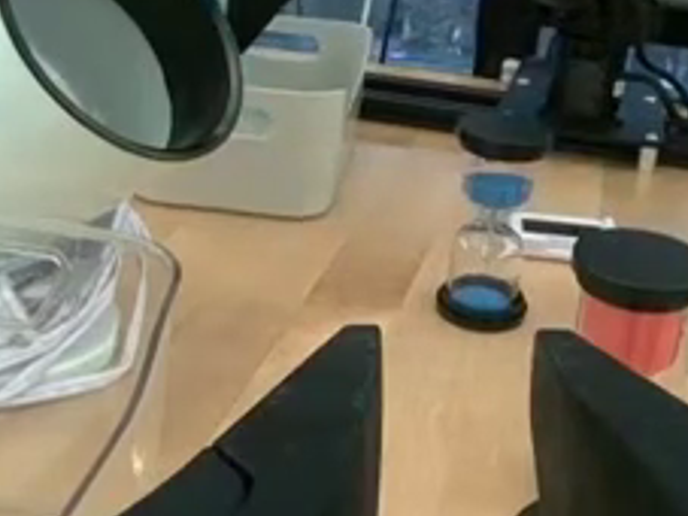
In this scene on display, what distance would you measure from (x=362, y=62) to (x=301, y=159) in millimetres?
156

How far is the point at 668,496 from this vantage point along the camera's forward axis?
0.069 m

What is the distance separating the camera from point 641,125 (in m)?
0.743

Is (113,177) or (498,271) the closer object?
(113,177)

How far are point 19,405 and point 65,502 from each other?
62 mm

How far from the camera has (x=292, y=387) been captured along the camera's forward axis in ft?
0.292

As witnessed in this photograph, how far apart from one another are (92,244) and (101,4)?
100 mm

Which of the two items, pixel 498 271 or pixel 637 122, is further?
pixel 637 122

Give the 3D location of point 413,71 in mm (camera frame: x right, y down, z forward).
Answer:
(61, -165, 858)

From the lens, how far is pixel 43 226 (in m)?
0.383

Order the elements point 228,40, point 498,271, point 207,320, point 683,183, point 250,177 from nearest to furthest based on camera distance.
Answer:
point 228,40
point 207,320
point 498,271
point 250,177
point 683,183

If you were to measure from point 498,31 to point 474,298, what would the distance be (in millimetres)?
712

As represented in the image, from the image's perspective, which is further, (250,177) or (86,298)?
(250,177)

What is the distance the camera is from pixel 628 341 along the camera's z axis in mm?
326

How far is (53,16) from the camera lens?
1.298ft

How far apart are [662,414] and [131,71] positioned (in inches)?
14.40

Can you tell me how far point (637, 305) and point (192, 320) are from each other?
23.1 centimetres

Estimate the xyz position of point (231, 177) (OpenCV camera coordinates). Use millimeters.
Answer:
(-66, -48, 583)

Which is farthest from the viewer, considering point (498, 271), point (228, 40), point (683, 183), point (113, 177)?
point (683, 183)

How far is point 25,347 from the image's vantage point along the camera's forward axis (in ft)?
1.315

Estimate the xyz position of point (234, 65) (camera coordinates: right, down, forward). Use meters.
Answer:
(-0.044, -0.078, 0.393)

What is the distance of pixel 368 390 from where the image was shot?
0.089 m

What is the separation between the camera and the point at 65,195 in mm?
364
